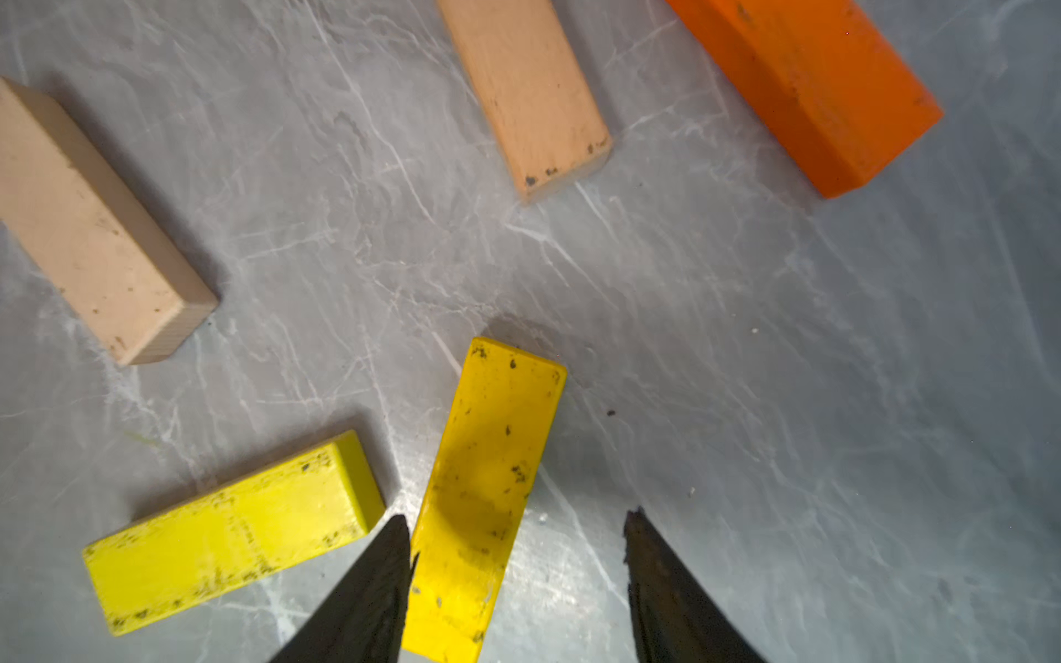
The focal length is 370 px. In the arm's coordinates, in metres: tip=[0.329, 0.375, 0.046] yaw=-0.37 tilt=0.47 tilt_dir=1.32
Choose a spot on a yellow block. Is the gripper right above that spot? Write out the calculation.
Yellow block: pixel (488, 488)
Spot straight below the gripper: (524, 509)
Gap right in the picture ≈ -0.012 m
Gap up in the picture ≈ 0.006 m
Picture right, in the arm's axes = (cos(yaw), sin(yaw)) = (cos(-0.37), sin(-0.37)) = (0.932, -0.362)
Picture up, in the arm's axes = (-sin(yaw), cos(yaw)) = (0.362, 0.932)
Move = gap right × picture right + gap up × picture up = -0.012 × (0.932, -0.362) + 0.006 × (0.362, 0.932) = (-0.009, 0.010) m
New position = tip + move = (0.329, 0.375) + (-0.009, 0.010) = (0.320, 0.385) m
Length of the move = √((-0.009)² + 0.010²) = 0.013 m
Lined up (within 0.02 m)? 0.013 < 0.02, so yes
